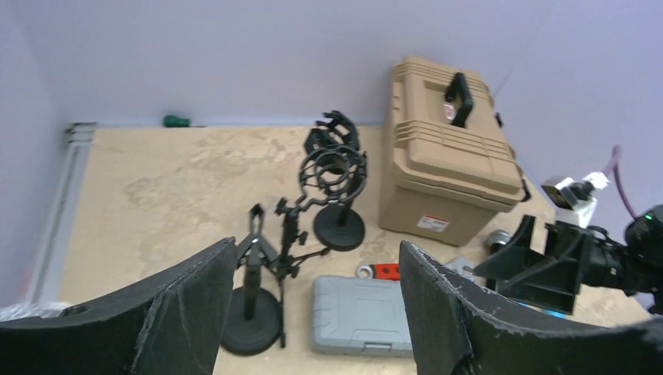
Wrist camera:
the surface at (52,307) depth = 19.1 in
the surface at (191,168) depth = 28.4 in
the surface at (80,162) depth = 26.6 in
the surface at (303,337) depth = 21.1 in
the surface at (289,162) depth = 31.6 in
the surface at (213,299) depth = 4.5 in
